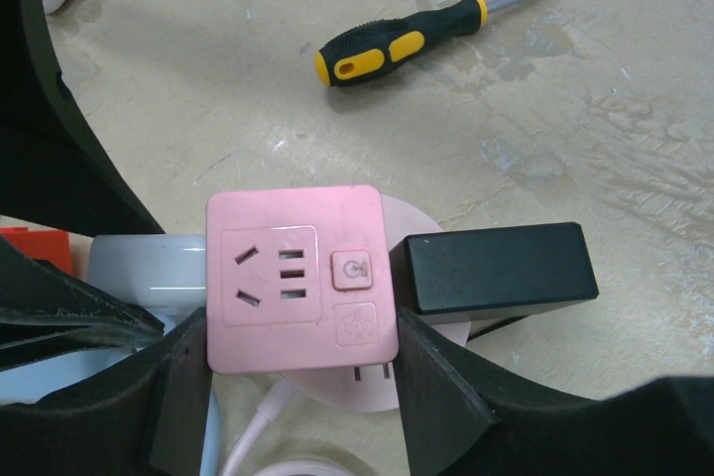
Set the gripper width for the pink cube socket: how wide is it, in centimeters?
5.8 cm.
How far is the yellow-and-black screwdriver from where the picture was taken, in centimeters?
23.7 cm.
